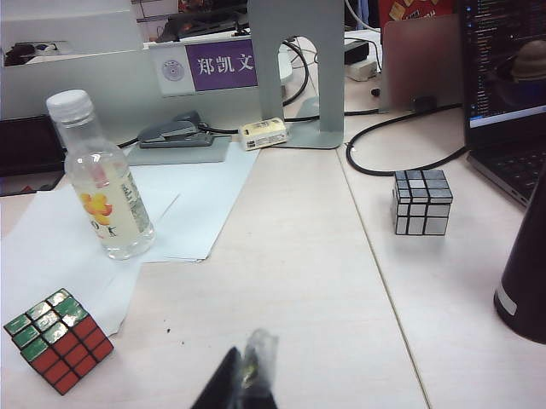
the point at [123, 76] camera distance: 677 mm
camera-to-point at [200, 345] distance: 379 mm
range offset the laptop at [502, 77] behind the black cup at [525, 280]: 222 mm
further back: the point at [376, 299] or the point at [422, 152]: the point at [422, 152]
